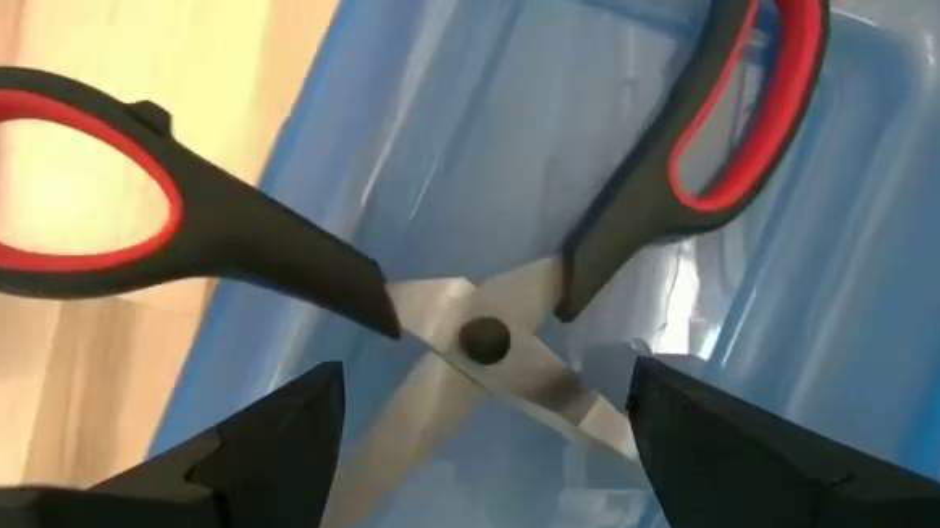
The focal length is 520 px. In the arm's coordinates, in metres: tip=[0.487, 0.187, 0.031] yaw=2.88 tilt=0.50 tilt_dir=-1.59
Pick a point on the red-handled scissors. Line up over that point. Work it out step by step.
Red-handled scissors: at (480, 338)
Where the gripper would land: (490, 382)
Offset right in the image ≈ -0.002 m
Offset up in the image ≈ 0.009 m
Image right, in the arm's axes = (cos(yaw), sin(yaw)) = (cos(2.88), sin(2.88)) = (-0.966, 0.259)
Image up, in the arm's axes = (-sin(yaw), cos(yaw)) = (-0.259, -0.966)
Move = offset right × image right + offset up × image up = -0.002 × (-0.966, 0.259) + 0.009 × (-0.259, -0.966) = (0.000, -0.009) m
New position = tip + move = (0.487, 0.187) + (0.000, -0.009) = (0.487, 0.178) m
Distance to move = √(0.000² + (-0.009)²) = 0.009 m
Lined up already (within 0.02 m)? 0.009 < 0.02, so yes
